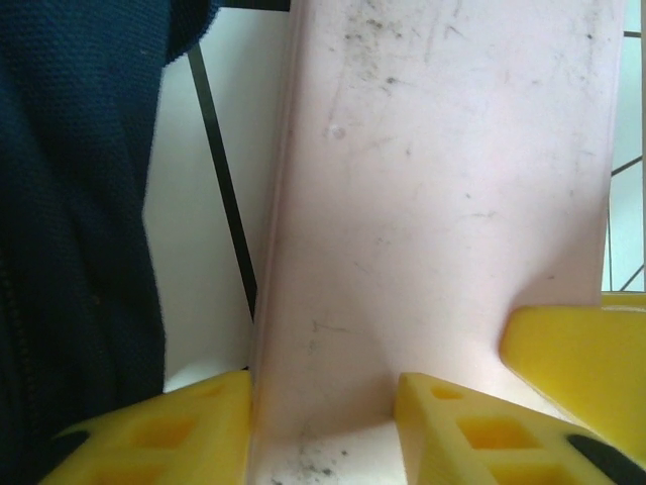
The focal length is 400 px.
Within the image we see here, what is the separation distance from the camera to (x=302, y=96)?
9.1 cm

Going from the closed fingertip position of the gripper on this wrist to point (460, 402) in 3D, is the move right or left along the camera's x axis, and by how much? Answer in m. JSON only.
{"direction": "right", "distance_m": 0.025}

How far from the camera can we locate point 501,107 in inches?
3.99

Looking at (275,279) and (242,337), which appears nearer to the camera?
(275,279)

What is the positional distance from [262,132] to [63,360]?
0.074 metres

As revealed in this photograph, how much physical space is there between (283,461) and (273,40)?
11.1cm

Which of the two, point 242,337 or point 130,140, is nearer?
point 130,140

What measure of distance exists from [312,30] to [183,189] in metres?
0.049

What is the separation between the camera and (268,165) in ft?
0.380

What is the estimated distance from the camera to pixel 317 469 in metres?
0.094

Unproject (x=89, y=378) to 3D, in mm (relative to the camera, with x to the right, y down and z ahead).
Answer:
(-48, 28, 82)

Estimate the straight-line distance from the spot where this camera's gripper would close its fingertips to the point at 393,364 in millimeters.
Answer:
17

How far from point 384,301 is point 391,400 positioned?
0.080 ft

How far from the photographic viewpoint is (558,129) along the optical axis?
10.5 centimetres

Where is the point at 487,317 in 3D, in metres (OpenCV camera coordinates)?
(0.042, 0.019, 0.101)

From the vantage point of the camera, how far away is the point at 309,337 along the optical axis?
0.090 meters

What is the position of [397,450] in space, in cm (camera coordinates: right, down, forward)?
(1.9, 5.0, 9.8)

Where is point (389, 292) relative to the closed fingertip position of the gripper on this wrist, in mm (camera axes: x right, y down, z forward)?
(15, -23, 1)

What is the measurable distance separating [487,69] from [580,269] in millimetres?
58

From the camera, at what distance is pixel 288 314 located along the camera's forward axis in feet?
0.293

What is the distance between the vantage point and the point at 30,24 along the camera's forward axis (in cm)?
6.9

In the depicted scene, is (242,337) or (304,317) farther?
(242,337)

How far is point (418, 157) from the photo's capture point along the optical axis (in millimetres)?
95

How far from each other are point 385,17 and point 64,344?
10.1 centimetres

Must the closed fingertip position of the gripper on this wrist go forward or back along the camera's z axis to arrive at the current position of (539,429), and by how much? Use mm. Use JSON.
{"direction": "back", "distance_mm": 29}
